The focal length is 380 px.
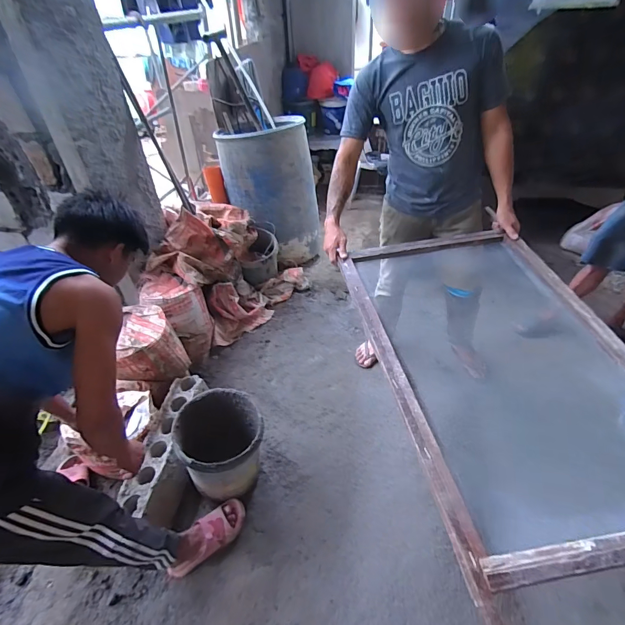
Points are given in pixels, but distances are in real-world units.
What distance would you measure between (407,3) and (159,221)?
1.46 meters

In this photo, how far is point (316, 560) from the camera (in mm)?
1247

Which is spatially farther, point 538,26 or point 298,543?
point 538,26

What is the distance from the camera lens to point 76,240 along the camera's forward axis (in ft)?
3.08

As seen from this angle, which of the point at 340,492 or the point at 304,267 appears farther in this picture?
the point at 304,267

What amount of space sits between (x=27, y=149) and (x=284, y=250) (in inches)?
54.12

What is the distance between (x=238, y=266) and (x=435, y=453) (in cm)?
160.3

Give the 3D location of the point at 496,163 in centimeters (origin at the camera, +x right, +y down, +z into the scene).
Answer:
(63.3, -51.4, 129.3)

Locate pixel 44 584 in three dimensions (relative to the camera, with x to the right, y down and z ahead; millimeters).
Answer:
(-859, 872, 1207)

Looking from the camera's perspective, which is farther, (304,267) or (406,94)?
(304,267)

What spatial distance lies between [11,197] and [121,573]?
5.457ft

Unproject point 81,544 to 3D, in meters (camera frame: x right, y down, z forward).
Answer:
(-0.540, 0.542, 0.878)

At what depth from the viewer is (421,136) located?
1256 mm

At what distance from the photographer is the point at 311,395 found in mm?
1782

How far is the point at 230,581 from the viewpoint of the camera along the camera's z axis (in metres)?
1.18

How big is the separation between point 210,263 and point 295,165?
78.6 cm

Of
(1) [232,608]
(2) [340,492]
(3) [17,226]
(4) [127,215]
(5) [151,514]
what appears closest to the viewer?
(4) [127,215]

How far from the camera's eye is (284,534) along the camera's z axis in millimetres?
1358

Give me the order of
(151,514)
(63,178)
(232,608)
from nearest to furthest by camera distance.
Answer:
1. (232,608)
2. (151,514)
3. (63,178)

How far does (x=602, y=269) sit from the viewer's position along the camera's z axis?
173.8 cm

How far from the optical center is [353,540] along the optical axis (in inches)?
50.46

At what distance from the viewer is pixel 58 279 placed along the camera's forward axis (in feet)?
2.52

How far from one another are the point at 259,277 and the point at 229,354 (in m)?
0.53
